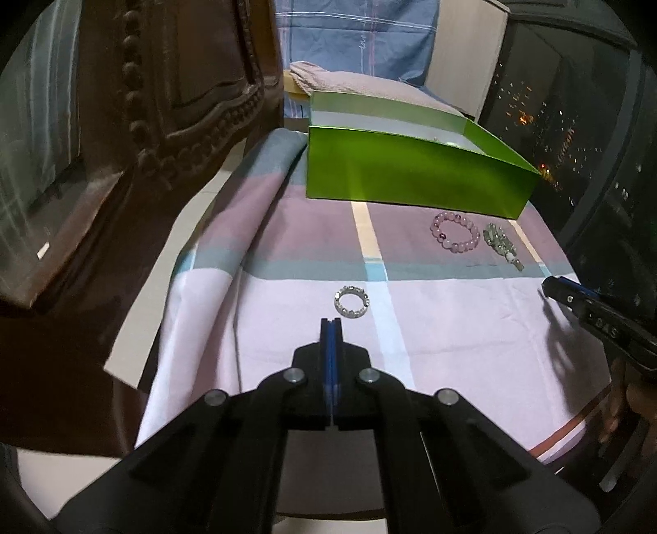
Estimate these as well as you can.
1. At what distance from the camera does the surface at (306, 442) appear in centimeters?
9.8 cm.
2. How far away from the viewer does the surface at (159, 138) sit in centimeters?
8.4 cm.
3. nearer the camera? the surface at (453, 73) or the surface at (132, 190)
The surface at (132, 190).
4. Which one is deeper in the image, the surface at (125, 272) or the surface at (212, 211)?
The surface at (212, 211).
